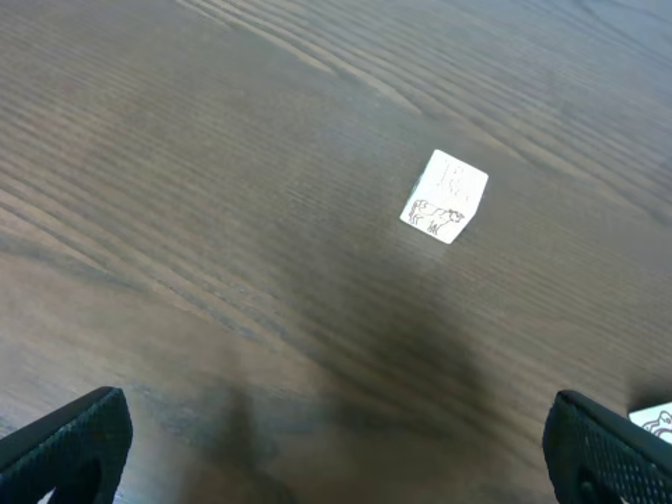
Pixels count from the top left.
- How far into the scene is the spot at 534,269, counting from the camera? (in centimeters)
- Around 24.5 cm.
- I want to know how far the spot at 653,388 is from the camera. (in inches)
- The depth is 8.8 in.
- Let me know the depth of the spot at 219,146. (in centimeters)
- Its depth is about 24.0 cm.
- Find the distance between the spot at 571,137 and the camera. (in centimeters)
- Around 31.2 cm.
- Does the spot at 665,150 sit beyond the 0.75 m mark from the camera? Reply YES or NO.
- NO
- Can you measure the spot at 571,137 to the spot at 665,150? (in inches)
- Approximately 3.2 in.
